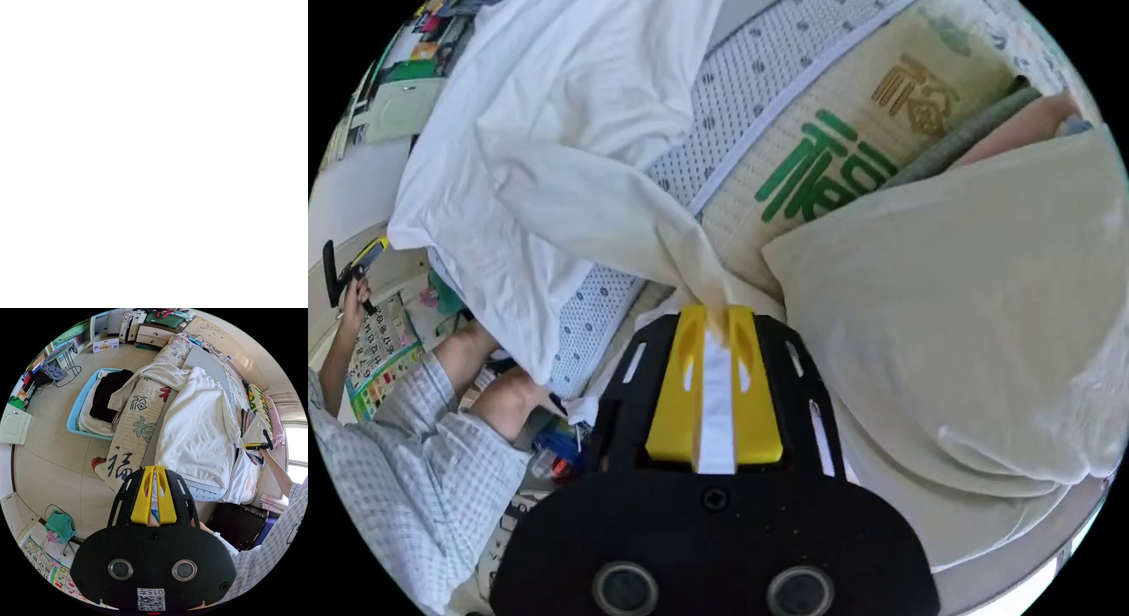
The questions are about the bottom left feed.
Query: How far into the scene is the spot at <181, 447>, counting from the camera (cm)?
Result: about 29.3 centimeters
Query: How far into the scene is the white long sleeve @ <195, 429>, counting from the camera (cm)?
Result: about 31.1 centimeters
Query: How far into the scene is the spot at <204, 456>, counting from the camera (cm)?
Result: about 32.7 centimeters
